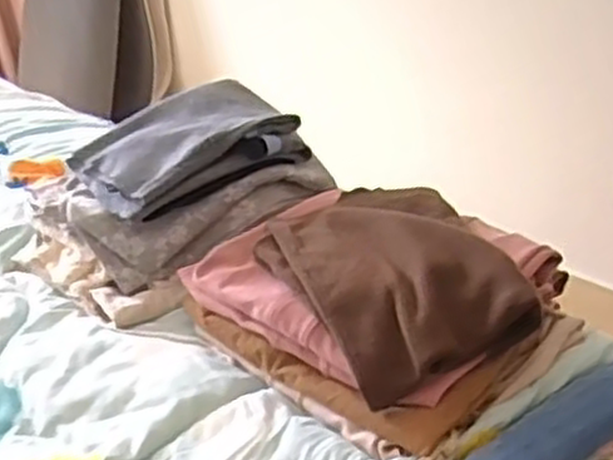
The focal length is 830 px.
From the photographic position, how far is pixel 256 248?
2.671ft

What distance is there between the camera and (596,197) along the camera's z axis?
165.6 centimetres

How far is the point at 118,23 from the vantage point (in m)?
2.485

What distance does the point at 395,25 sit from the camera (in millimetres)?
2035

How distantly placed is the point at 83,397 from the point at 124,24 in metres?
1.918

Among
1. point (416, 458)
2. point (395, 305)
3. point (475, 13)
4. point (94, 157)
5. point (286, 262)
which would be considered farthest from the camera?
point (475, 13)

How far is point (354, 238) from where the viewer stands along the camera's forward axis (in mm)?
781

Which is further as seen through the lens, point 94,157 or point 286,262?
point 94,157

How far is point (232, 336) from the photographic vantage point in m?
0.788

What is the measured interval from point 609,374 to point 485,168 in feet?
4.231

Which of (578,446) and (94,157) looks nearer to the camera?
(578,446)

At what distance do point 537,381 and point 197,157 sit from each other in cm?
44.0

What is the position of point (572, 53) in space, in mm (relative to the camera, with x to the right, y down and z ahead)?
(519, -345, 1600)

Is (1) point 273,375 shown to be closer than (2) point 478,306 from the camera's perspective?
No

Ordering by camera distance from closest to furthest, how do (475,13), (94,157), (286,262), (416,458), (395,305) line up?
1. (416,458)
2. (395,305)
3. (286,262)
4. (94,157)
5. (475,13)

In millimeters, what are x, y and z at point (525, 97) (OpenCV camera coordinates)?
(466, -282, 1743)

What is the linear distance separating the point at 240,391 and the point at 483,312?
235mm

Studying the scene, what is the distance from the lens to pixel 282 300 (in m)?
0.743

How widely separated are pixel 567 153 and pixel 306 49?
0.876 metres

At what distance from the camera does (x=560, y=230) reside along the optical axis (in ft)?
5.827

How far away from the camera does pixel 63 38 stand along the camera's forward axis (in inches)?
97.22

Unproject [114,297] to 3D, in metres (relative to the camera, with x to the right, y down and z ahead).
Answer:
(-0.199, 0.072, 0.893)

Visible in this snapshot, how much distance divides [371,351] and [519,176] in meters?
1.274
